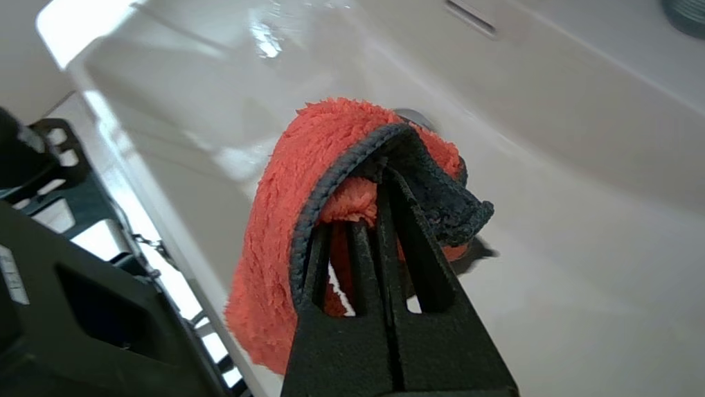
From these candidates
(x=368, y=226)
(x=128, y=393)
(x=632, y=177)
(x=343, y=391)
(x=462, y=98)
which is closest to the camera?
(x=343, y=391)

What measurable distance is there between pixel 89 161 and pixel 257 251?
1.716ft

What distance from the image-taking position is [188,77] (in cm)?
54.3

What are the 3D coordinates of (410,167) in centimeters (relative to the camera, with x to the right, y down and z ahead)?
(1.7, -0.9, 13.3)

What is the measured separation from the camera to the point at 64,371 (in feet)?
0.726

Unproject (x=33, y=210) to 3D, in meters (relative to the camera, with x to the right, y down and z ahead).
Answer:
(-0.379, 0.015, 0.511)

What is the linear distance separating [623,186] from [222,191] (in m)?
0.362

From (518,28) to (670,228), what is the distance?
0.183 m

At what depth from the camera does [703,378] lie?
247 millimetres

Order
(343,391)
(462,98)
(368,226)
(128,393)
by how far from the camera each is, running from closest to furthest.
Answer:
1. (343,391)
2. (368,226)
3. (128,393)
4. (462,98)

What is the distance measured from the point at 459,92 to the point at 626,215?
19.3 cm

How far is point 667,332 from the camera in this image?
0.288 m

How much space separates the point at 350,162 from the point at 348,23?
0.478 m

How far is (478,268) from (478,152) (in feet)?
0.379

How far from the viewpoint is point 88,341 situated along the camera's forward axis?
0.860 feet

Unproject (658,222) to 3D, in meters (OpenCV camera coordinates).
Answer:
(0.220, 0.017, 0.331)

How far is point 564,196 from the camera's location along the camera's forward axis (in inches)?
15.24

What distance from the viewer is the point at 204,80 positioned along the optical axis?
0.547 metres

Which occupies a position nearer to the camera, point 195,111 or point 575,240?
point 575,240

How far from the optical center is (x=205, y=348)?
462mm

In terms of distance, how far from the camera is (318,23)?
0.552 metres

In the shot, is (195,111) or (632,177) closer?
(632,177)

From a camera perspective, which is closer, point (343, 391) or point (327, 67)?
point (343, 391)
